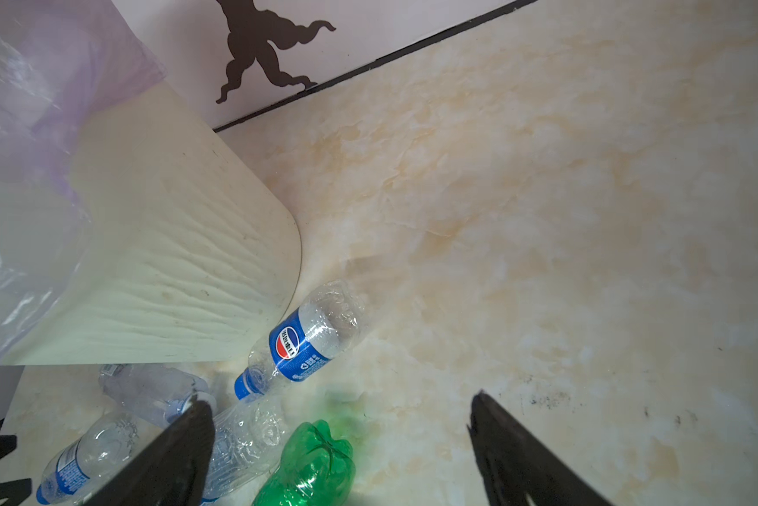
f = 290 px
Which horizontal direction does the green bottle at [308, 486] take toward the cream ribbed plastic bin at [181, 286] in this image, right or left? Left
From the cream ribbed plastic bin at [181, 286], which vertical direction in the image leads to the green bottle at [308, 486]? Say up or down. Down
